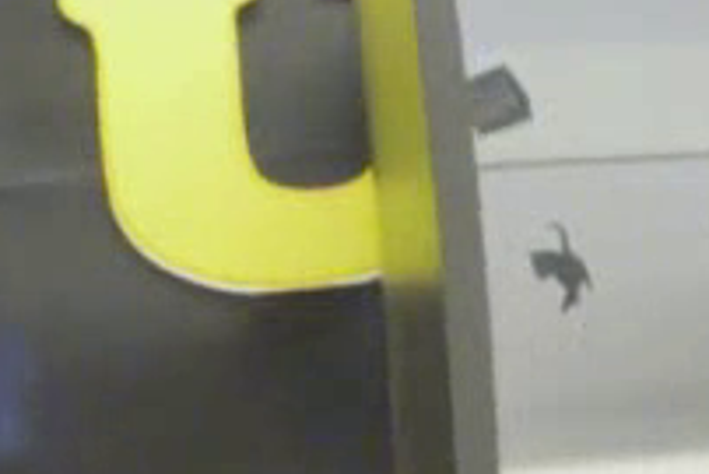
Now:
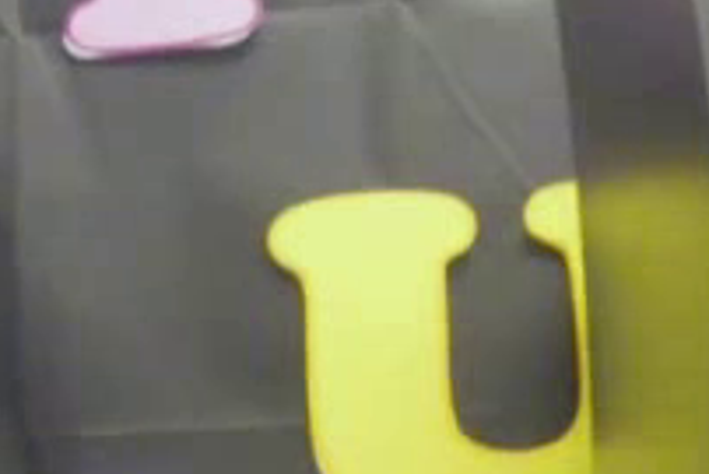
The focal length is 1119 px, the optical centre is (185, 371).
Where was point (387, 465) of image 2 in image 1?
[184, 210]
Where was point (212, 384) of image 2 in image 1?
[6, 144]
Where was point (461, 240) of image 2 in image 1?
out of view
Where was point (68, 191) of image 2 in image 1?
out of view
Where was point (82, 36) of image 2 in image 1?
out of view
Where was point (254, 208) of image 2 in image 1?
out of view
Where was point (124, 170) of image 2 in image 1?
out of view
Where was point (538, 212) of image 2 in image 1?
out of view
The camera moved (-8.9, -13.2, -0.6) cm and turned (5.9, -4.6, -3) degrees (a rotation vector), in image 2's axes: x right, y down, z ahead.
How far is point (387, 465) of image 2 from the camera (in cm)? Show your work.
In image 1: (184, 210)
Lens distortion: too large to triangulate
Estimated depth: about 86.3 cm
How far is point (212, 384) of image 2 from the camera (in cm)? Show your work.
In image 1: (6, 144)
Lens distortion: too large to triangulate
Estimated depth: about 91.1 cm
